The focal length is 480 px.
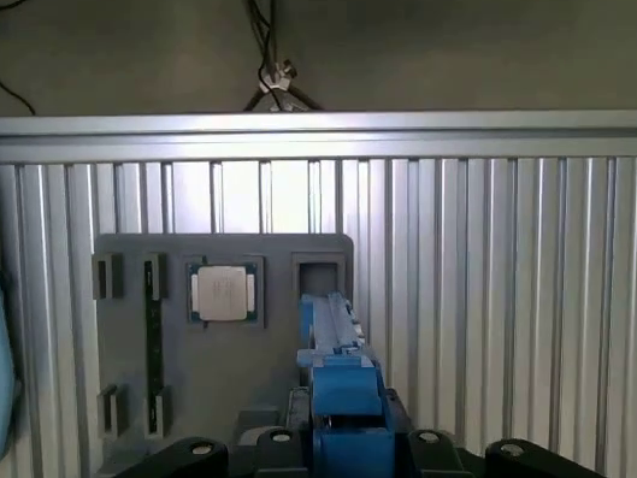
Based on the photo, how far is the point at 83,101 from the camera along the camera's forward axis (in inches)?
47.00

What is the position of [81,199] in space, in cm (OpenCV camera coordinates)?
(-19.0, -3.2, 37.5)

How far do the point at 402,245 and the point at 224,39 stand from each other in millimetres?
1010

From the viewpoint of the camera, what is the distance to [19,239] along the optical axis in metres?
0.37

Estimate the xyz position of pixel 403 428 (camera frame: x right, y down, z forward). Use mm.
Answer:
(21, 47, 115)

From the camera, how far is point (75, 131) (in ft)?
1.22

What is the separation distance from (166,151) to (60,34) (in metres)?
1.06

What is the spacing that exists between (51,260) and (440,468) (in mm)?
375

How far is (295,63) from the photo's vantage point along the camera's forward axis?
1197 mm

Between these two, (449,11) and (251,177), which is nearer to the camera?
(251,177)

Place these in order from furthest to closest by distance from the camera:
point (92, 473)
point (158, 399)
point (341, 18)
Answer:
point (341, 18)
point (92, 473)
point (158, 399)

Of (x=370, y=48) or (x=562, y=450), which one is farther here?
(x=370, y=48)

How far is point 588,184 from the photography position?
1.275 ft

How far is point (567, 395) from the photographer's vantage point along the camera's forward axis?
0.39 metres

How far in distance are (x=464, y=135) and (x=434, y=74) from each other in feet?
2.98

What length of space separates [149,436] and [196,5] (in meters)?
1.13

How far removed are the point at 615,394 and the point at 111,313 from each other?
420 millimetres

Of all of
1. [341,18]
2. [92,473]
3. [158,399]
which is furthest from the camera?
[341,18]

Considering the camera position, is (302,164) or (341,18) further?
(341,18)

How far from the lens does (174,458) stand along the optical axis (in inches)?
3.69

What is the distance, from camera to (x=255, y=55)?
3.962 ft

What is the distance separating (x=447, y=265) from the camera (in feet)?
1.26

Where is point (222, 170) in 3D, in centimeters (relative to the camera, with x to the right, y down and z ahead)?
(-7.7, -5.5, 38.0)
